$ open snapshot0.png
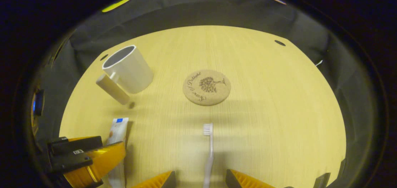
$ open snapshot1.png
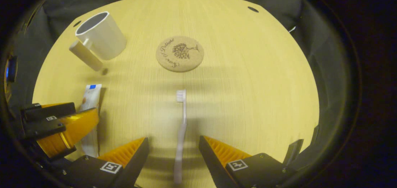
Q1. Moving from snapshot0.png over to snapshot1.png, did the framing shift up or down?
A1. Down.

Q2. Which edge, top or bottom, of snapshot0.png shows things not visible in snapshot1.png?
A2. Top.

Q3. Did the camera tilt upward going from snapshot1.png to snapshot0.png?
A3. Yes.

